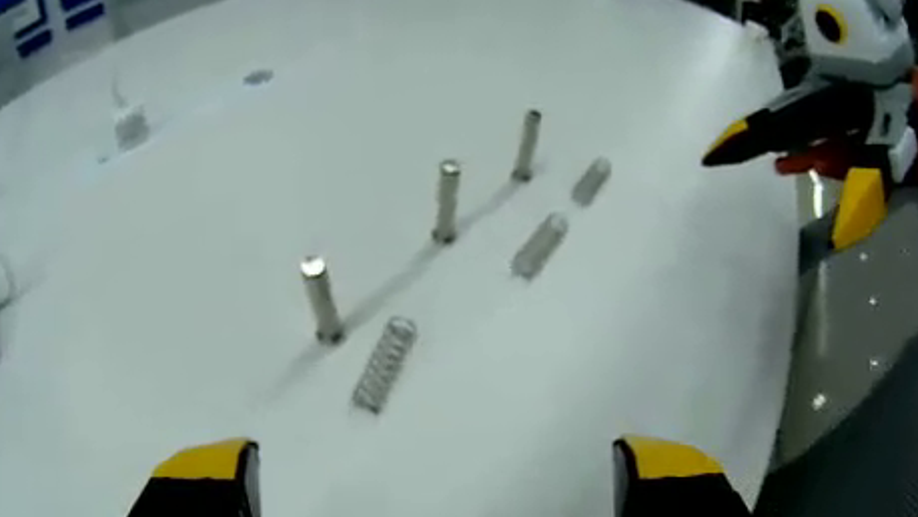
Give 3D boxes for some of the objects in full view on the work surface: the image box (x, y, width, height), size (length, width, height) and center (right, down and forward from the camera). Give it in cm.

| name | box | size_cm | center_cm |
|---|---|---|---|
| silver metal rod | [301, 256, 44, 89] | [1.1, 1.1, 5.7] | [-6.4, 2.5, 19.8] |
| silver metal rod | [433, 160, 28, 84] | [1.3, 0.9, 5.6] | [-0.7, -3.0, 25.5] |

